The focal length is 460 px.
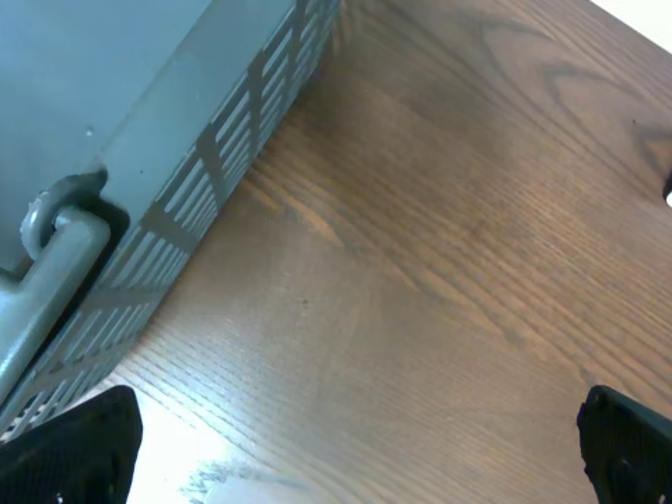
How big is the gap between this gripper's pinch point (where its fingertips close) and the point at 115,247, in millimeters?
104

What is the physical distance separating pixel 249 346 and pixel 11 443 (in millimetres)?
299

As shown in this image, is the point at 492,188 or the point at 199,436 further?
the point at 492,188

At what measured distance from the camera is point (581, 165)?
426 millimetres

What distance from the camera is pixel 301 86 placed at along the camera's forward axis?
370 millimetres

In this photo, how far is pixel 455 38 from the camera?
428 mm

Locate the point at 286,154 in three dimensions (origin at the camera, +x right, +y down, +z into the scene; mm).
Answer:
(-42, -84, 393)

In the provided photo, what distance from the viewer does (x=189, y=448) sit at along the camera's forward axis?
1.163 ft

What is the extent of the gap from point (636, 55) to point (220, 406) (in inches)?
20.58

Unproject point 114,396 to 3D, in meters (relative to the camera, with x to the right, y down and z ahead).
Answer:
(-0.044, 0.029, 0.093)

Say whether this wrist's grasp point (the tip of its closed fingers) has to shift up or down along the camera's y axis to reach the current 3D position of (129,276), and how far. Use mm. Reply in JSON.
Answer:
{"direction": "up", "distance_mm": 23}

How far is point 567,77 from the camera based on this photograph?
437mm

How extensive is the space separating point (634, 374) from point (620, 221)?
0.472ft

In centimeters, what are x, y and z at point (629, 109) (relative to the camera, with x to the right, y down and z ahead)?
(29.5, -14.3, 44.1)

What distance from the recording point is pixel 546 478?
0.383m

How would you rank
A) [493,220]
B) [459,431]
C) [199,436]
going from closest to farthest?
1. [199,436]
2. [459,431]
3. [493,220]

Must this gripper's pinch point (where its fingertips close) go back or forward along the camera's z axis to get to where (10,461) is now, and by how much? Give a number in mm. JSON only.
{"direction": "back", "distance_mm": 26}

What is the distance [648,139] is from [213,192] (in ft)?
1.416

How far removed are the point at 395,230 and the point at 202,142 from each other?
24.8 cm

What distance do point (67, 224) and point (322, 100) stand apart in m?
0.302

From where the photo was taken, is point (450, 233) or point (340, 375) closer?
point (340, 375)

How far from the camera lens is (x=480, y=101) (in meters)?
0.422

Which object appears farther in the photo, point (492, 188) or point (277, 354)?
point (492, 188)

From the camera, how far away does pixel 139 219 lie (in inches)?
6.25

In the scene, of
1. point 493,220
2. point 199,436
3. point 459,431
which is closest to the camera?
point 199,436

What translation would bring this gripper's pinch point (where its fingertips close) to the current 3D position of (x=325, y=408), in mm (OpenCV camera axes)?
(-12, 93, 275)

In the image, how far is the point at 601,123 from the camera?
43.5 cm
